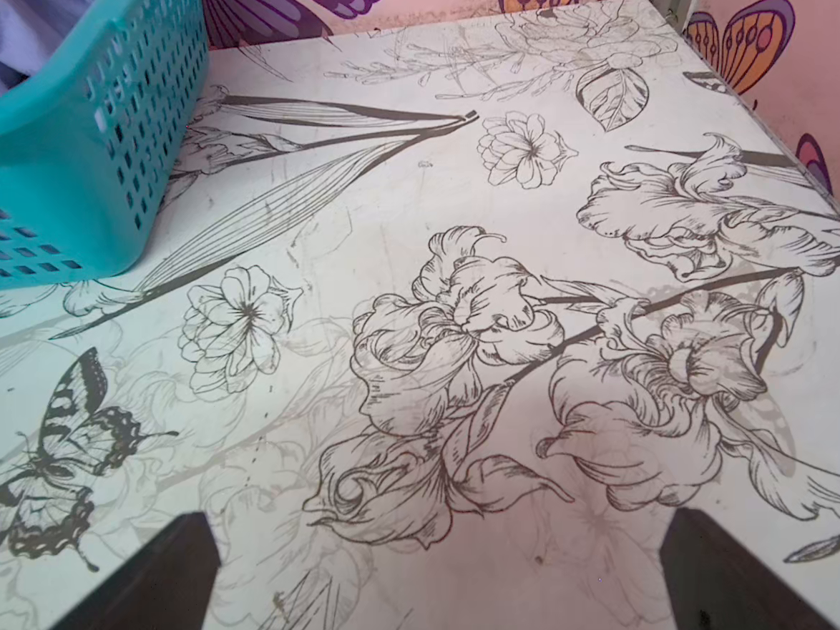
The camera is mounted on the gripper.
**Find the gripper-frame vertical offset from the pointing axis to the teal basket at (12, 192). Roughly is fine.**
3 cm up

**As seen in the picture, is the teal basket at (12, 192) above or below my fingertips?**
above

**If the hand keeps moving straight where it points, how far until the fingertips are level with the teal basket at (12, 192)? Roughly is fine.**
11 cm

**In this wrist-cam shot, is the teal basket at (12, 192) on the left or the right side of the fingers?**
left

